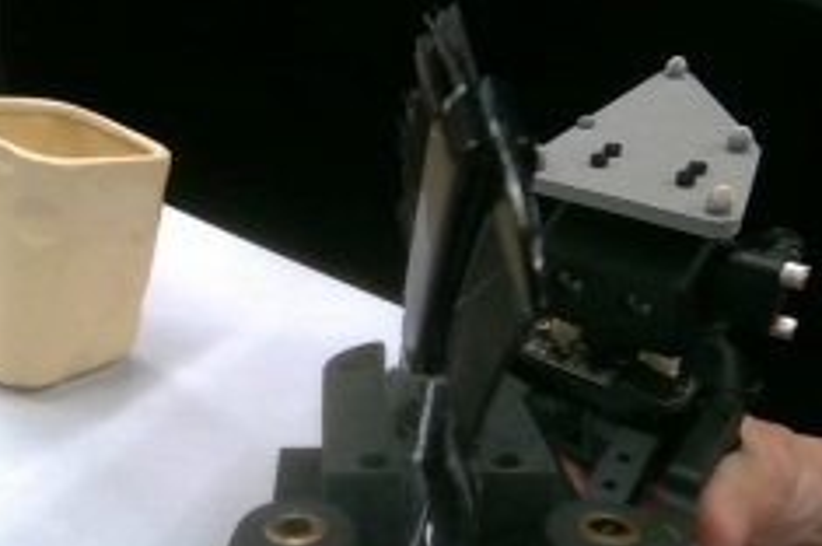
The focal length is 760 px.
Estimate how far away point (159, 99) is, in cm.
111.5
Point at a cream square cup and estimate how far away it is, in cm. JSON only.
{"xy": [40, 176], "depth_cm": 28.6}
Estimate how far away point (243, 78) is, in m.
1.047
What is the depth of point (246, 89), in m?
1.051
